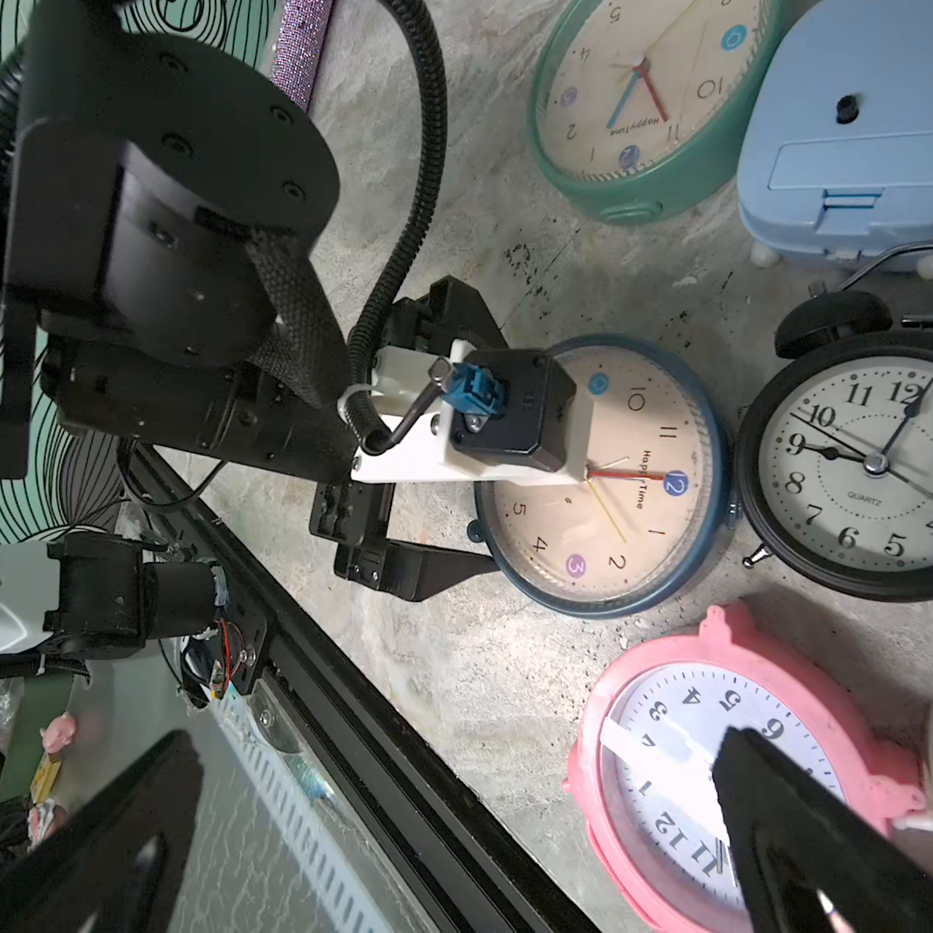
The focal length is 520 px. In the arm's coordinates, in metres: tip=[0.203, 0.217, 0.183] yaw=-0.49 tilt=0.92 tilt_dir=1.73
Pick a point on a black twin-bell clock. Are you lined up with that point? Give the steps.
Black twin-bell clock: at (892, 469)
Going straight down, the gripper lands at: (682, 670)
Error right in the image: about 0.073 m
Error up in the image: about 0.065 m
Image right, in the arm's axes = (cos(yaw), sin(yaw)) = (cos(-0.49), sin(-0.49)) = (0.882, -0.471)
Image up, in the arm's axes = (-sin(yaw), cos(yaw)) = (0.471, 0.882)
Move = error right * image right + error up * image up = 0.073 * (0.882, -0.471) + 0.065 * (0.471, 0.882) = (0.095, 0.023) m
New position = tip + move = (0.203, 0.217) + (0.095, 0.023) = (0.298, 0.240) m
Distance to move = sqrt(0.095^2 + 0.023^2) = 0.098 m
Lined up (within 0.02 m)? 0.098 >= 0.02, so no
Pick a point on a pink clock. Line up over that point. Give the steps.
Pink clock: at (681, 732)
Going straight down, the gripper lands at: (682, 670)
Error right in the image: about -0.002 m
Error up in the image: about -0.022 m
Image right, in the arm's axes = (cos(yaw), sin(yaw)) = (cos(-0.49), sin(-0.49)) = (0.882, -0.471)
Image up, in the arm's axes = (-sin(yaw), cos(yaw)) = (0.471, 0.882)
Move = error right * image right + error up * image up = -0.002 * (0.882, -0.471) + (-0.022) * (0.471, 0.882) = (-0.012, -0.018) m
New position = tip + move = (0.203, 0.217) + (-0.012, -0.018) = (0.191, 0.199) m
Distance to move = sqrt((-0.012)^2 + (-0.018)^2) = 0.022 m
Lined up before the move (within 0.02 m)? 0.022 >= 0.02, so no
